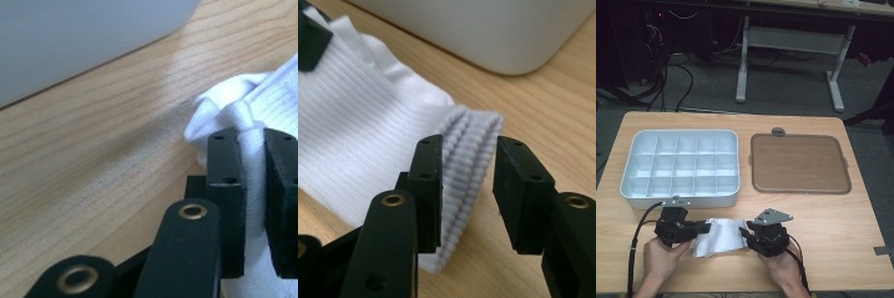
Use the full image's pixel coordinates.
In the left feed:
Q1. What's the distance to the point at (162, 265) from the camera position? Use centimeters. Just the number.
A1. 5.8

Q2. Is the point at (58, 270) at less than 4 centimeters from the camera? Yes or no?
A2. No

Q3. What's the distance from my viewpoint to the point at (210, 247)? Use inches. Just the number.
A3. 2.4

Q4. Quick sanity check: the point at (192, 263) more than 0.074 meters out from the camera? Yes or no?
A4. No

